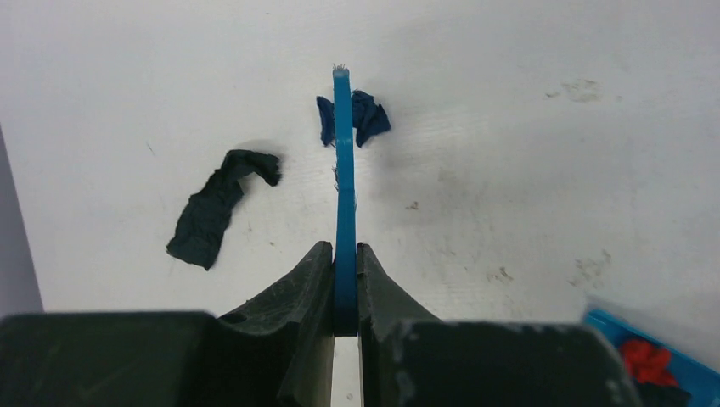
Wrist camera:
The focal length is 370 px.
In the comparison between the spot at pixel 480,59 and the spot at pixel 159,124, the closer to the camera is the spot at pixel 480,59.
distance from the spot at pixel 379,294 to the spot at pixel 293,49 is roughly 30 cm
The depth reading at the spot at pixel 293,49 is 33 cm.
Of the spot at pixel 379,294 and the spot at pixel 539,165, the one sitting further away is the spot at pixel 539,165.
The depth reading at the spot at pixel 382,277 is 10 cm.
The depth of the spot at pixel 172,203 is 38 cm.
